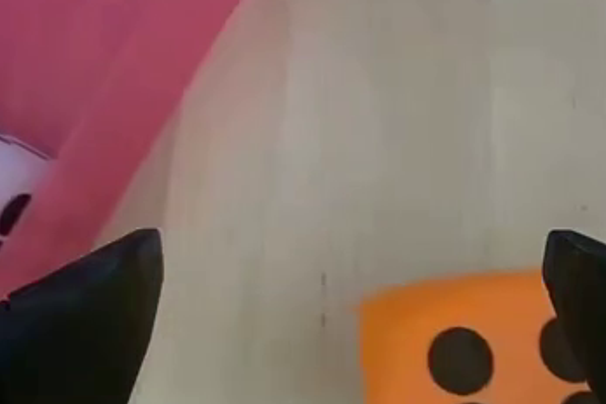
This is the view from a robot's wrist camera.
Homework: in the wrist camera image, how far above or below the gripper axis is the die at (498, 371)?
5.3 centimetres down
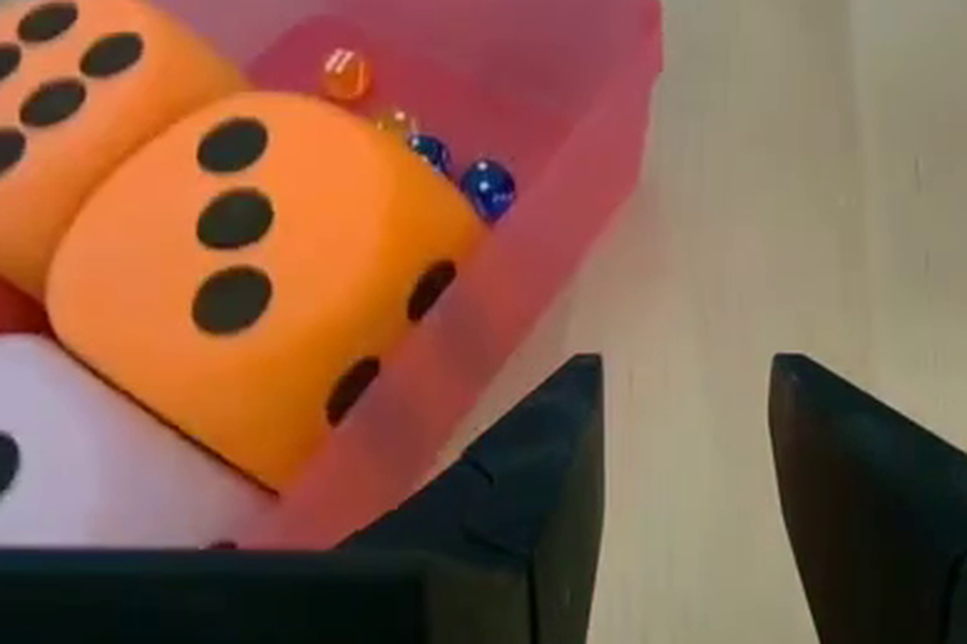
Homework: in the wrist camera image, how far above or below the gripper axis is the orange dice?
2.0 centimetres up
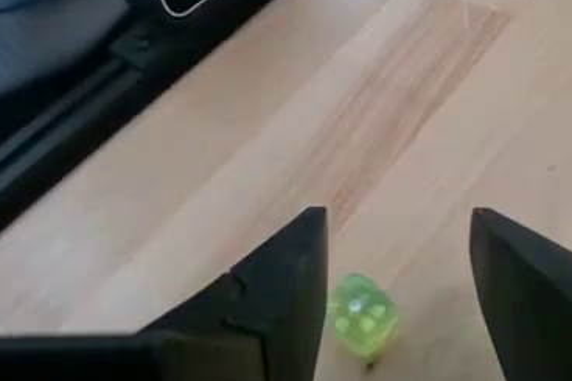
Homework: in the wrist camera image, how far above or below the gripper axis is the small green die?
2.6 centimetres down
